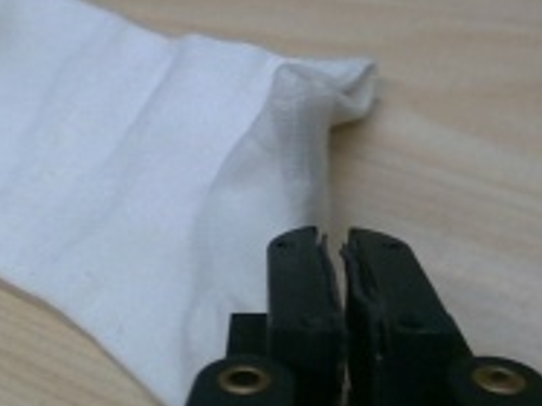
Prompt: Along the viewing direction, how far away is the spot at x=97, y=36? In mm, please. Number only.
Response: 180

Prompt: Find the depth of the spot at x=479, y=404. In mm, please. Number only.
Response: 64

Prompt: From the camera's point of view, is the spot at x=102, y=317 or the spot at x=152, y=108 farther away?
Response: spot at x=152, y=108

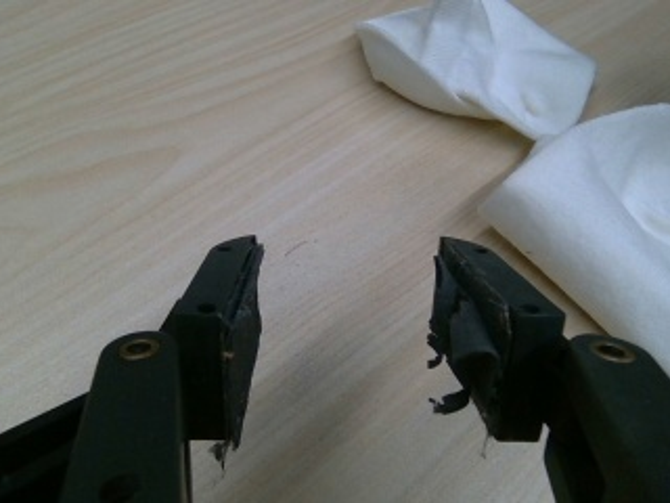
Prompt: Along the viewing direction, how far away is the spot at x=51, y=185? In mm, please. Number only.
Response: 150

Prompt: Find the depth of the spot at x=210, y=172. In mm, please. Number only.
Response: 162

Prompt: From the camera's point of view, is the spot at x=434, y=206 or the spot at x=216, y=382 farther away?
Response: spot at x=434, y=206

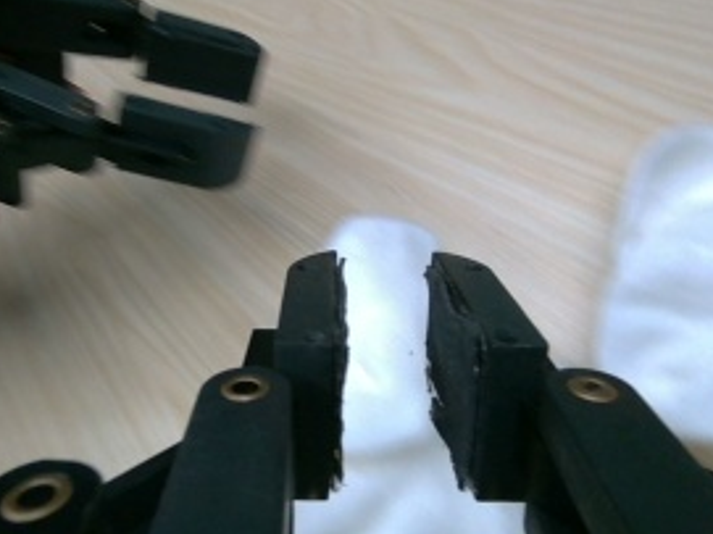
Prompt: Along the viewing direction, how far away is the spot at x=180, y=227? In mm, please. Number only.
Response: 245

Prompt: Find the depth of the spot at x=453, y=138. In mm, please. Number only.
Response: 228

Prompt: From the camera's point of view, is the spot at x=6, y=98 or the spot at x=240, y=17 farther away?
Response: spot at x=240, y=17

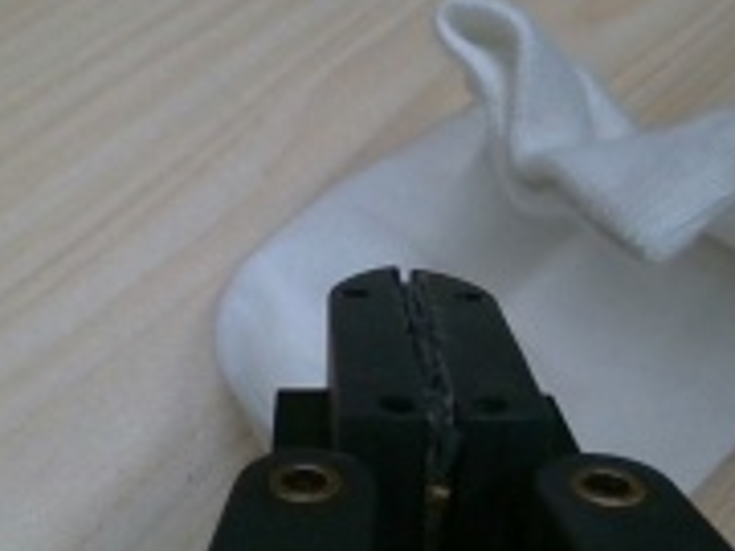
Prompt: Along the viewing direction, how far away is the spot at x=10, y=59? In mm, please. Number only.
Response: 186

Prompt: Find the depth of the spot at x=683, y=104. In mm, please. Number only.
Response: 197

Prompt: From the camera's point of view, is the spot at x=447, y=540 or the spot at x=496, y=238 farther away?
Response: spot at x=496, y=238

